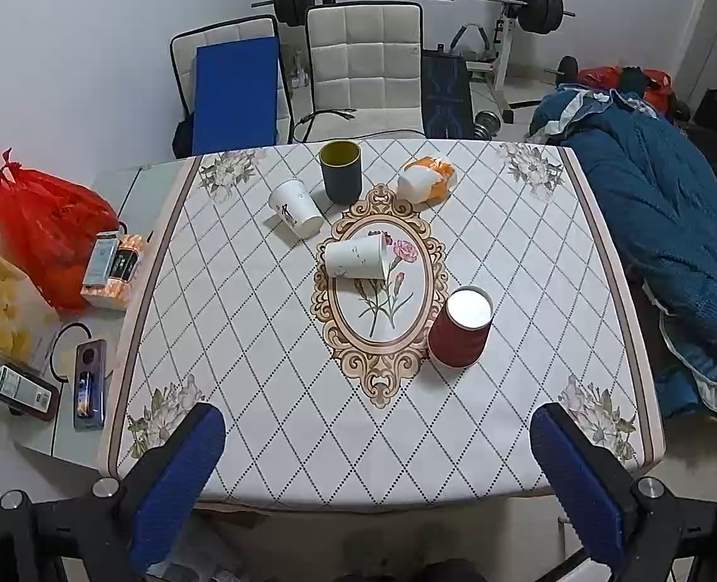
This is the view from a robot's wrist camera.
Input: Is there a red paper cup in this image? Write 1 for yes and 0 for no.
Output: 1
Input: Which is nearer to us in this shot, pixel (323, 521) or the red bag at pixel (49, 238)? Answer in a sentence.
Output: Weighing pixel (323, 521) against the red bag at pixel (49, 238) for camera distance, the nearer is the red bag at pixel (49, 238).
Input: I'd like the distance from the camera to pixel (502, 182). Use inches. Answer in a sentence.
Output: The range from the camera to pixel (502, 182) is 28.1 in.
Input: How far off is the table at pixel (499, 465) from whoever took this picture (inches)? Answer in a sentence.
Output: The table at pixel (499, 465) lies at roughly 18.0 in from the camera.
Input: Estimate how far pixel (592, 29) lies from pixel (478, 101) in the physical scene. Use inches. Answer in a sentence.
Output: distance from pixel (478, 101) to pixel (592, 29) is roughly 40.9 in
